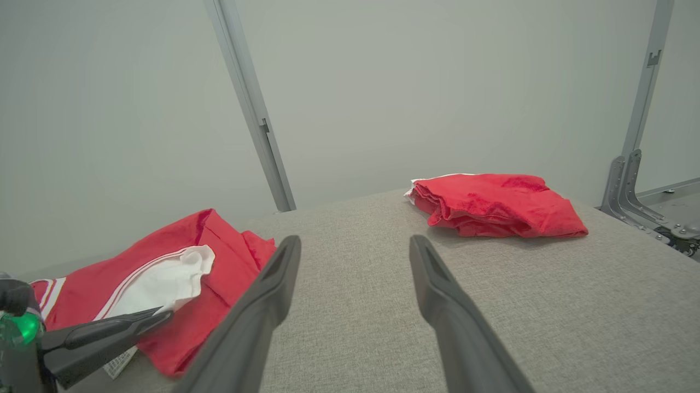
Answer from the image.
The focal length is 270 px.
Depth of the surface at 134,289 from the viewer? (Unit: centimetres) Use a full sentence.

The distance between the lens and the surface at 134,289 is 27.2 centimetres.

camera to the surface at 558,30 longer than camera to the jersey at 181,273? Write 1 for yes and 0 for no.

1

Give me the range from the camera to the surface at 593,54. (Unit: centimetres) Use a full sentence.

From where the picture was taken, the surface at 593,54 is about 63.6 centimetres away.

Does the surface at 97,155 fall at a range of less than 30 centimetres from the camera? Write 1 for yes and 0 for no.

0

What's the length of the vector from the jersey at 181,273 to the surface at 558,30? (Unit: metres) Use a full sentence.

A straight line from the jersey at 181,273 to the surface at 558,30 would be 0.900 metres long.

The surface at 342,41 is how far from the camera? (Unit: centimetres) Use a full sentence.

Relative to the camera, the surface at 342,41 sits at a depth of 61.3 centimetres.

